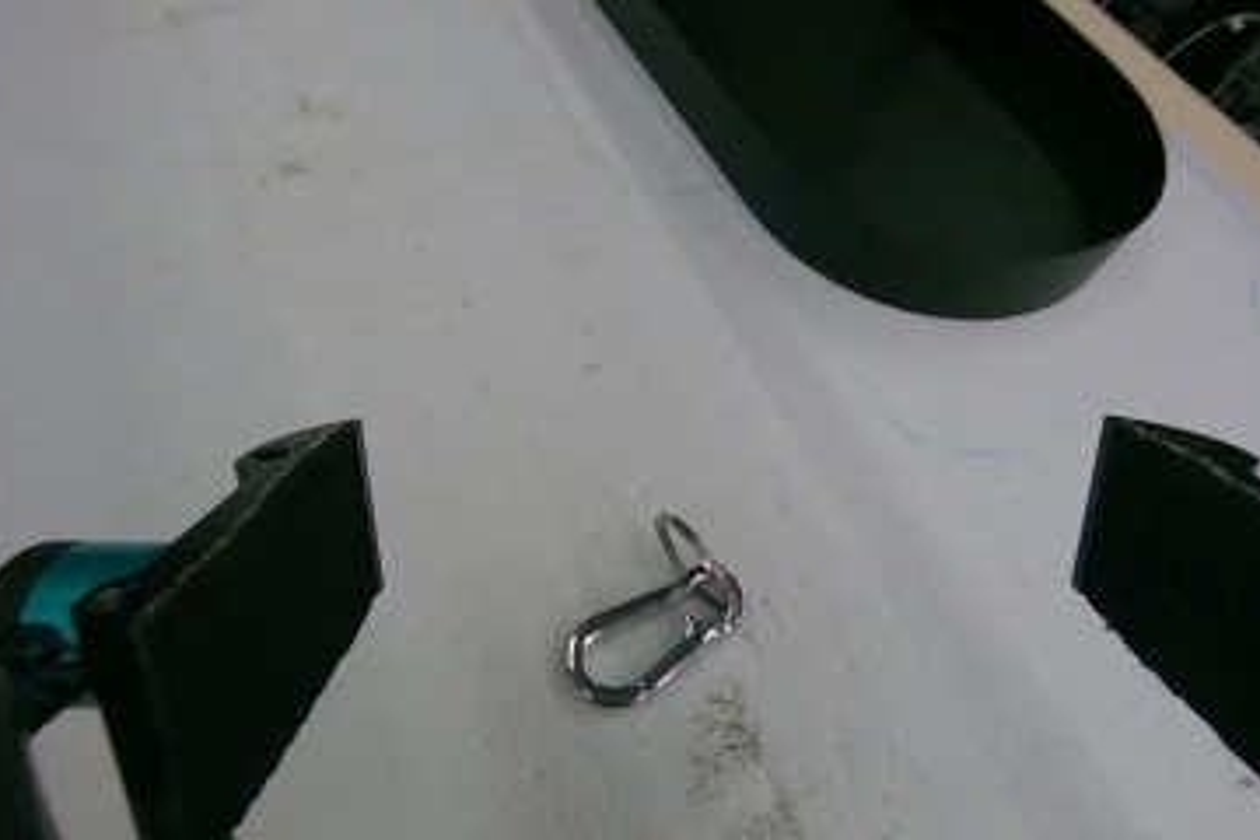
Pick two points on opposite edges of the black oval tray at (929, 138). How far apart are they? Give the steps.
Physical span ≈ 15.8 cm
Edges: (715, 159), (1163, 159)
Span in pixels = 1163 - 715 = 448 px
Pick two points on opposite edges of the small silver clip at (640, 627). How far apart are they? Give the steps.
Physical span ≈ 4.7 cm
Edges: (578, 690), (712, 556)
Span in pixels = sqrt((712 - 578)^2 + (690 - 556)^2) = 190 px
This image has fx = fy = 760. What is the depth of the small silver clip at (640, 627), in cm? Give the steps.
Depth = focal length * physical span / span in pixels = 760 * 4.7 / 190 = 18.8 cm
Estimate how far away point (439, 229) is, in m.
0.250
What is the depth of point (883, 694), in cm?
18.9
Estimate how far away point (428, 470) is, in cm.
20.7
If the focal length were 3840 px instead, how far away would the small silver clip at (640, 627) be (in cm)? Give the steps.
Depth = focal length * physical span / span in pixels = 3840 * 4.7 / 190 = 95.0 cm
